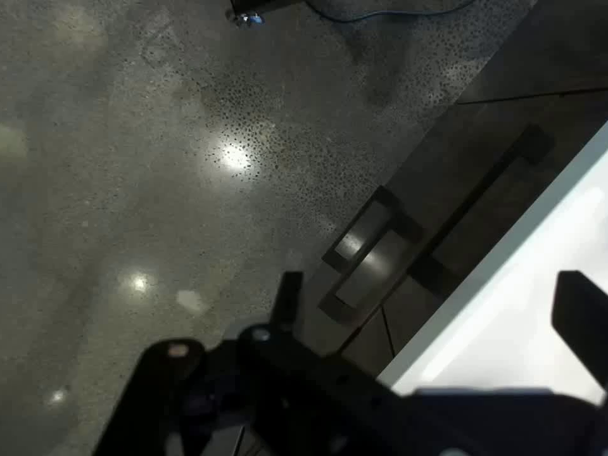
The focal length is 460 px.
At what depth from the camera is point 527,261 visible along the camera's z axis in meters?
0.408

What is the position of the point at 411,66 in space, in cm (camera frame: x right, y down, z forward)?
(28.8, -42.9, 121.6)

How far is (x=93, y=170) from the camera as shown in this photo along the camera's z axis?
1337mm

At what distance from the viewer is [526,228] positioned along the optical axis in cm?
41.5

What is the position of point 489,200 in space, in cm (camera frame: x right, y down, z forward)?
(21.2, -3.2, 51.5)

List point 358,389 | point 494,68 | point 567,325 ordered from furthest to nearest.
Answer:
point 494,68, point 567,325, point 358,389

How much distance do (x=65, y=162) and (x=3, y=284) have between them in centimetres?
42.0

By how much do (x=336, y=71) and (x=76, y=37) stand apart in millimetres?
673

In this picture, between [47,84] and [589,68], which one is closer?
[589,68]

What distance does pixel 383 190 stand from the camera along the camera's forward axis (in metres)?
1.038

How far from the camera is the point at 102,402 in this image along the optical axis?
1.499m

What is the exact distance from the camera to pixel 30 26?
4.122ft

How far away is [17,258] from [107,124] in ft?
1.580

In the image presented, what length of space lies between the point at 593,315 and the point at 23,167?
4.920ft

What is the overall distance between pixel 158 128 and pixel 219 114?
17.2 centimetres

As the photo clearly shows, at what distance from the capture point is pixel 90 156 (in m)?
1.328

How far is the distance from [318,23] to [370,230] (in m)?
0.607

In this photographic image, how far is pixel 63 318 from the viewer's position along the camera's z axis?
1.445m

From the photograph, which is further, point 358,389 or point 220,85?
point 220,85

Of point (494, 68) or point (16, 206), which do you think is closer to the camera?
point (494, 68)

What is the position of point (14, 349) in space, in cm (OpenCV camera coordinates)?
(-86.9, 36.6, 147.9)

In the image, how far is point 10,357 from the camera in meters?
1.486

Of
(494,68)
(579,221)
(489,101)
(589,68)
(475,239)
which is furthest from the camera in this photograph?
(494,68)
